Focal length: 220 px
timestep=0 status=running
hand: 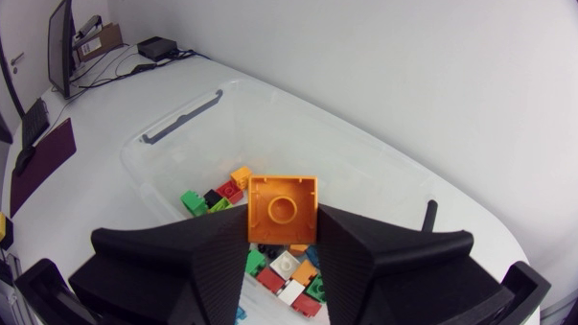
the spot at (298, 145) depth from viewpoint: 0.270 meters
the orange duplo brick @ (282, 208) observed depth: 0.095 meters
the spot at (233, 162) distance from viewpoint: 0.344 meters
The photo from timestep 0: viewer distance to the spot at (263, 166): 0.334 meters
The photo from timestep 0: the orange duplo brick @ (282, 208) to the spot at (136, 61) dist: 1.030 meters
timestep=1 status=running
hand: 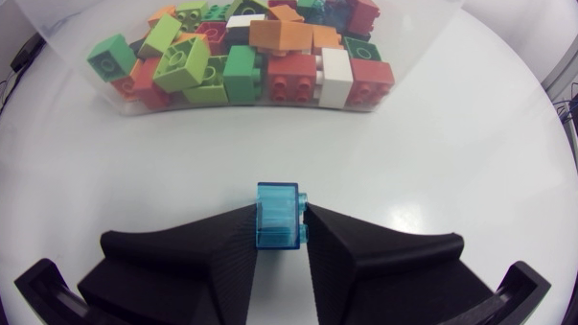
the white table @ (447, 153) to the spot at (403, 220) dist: 0.078 meters
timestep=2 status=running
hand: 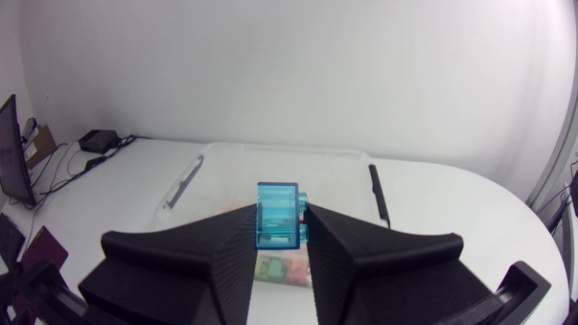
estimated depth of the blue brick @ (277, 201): 0.102 meters
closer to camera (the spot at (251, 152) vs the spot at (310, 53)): The spot at (251, 152)
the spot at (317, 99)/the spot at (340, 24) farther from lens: The spot at (317, 99)
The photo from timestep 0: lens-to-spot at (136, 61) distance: 0.720 meters
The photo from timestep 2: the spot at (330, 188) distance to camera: 0.375 meters
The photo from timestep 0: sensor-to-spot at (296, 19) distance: 0.445 meters
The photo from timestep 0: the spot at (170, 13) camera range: 0.709 meters
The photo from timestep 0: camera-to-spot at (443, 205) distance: 0.378 meters
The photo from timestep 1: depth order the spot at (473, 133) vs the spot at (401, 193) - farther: The spot at (473, 133)
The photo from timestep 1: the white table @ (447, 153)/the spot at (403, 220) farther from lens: The white table @ (447, 153)
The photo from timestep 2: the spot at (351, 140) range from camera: 0.629 meters
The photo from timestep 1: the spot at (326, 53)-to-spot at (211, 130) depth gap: 0.045 meters
